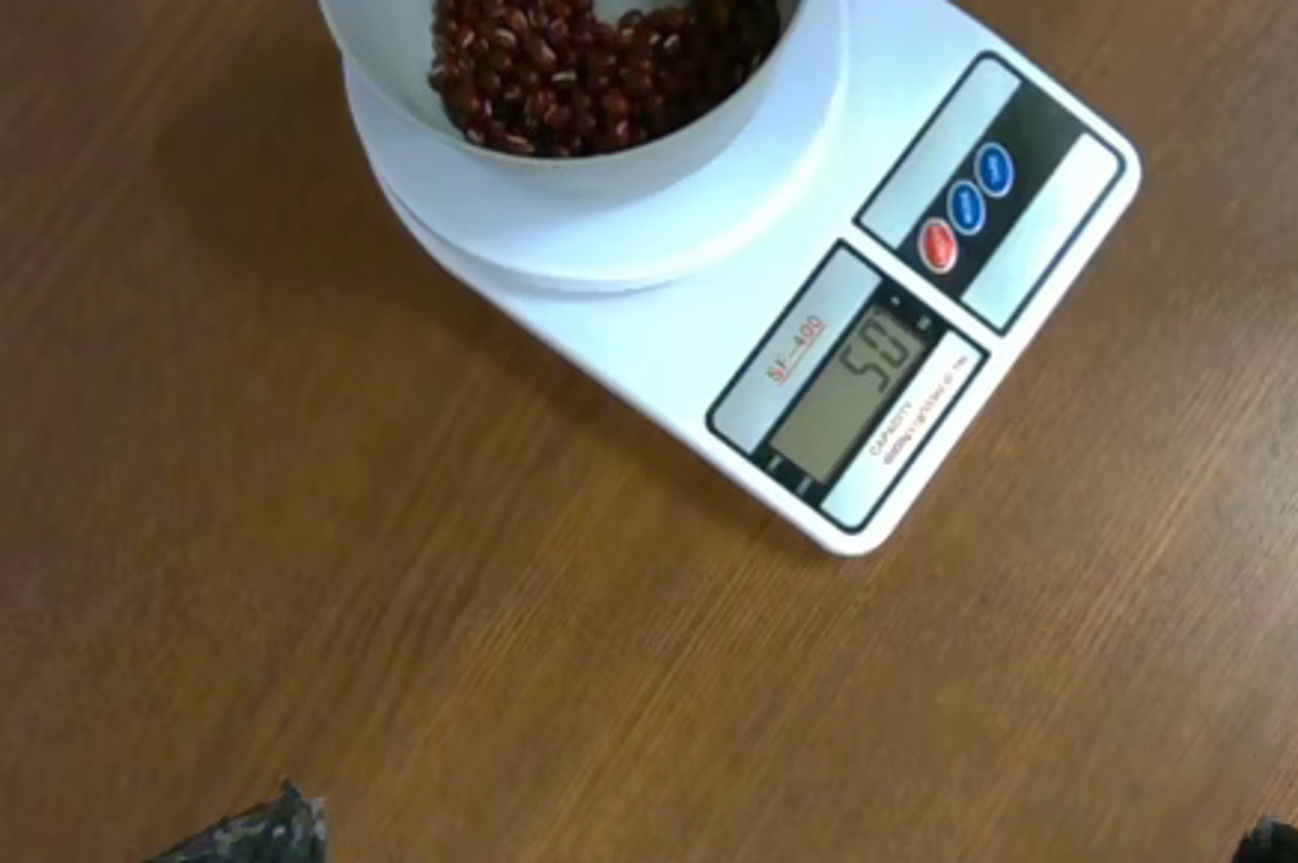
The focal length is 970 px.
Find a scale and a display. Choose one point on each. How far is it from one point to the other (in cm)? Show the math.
Scale: pixel (805, 302), depth ≈ 28.0 cm
Display: pixel (879, 358), depth ≈ 28.2 cm
Offset in the image plane ≈ 2.7 cm
Depth offset = 28.2 − 28.0 = 0.2 cm
Distance = √(offset in the image plane² + depth offset²) = √(2.7² + 0.2²) = 2.7 cm
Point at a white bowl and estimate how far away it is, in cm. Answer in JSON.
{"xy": [367, 34], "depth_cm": 23.5}
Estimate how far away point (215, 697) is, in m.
0.291
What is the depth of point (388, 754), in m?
0.288
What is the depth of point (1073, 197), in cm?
28.9
